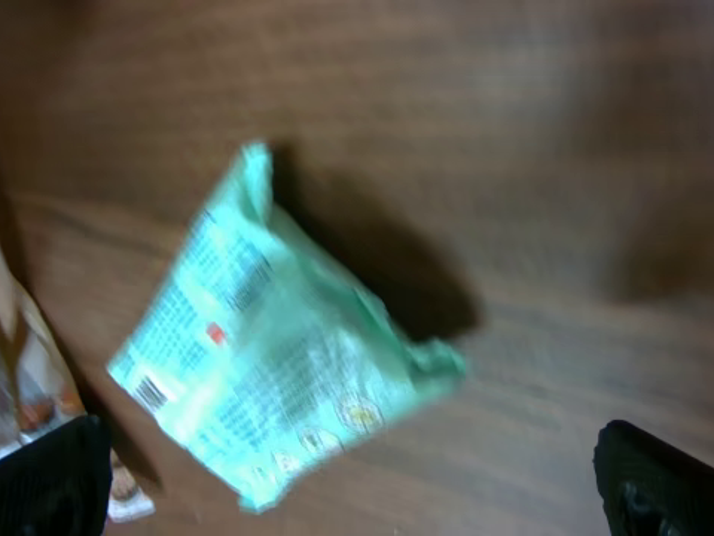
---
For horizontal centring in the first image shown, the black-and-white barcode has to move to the right.
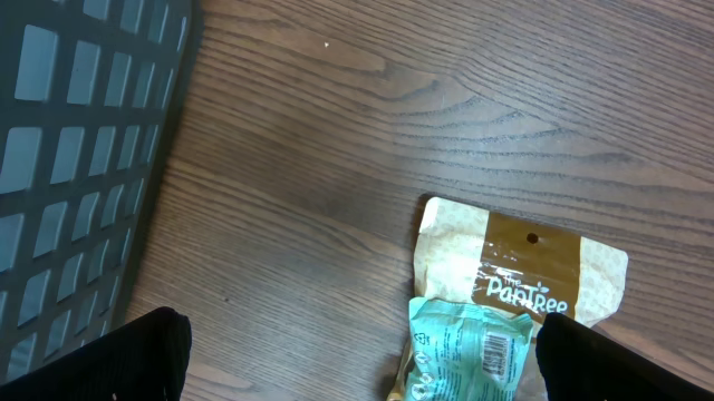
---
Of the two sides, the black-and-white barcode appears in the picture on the right.
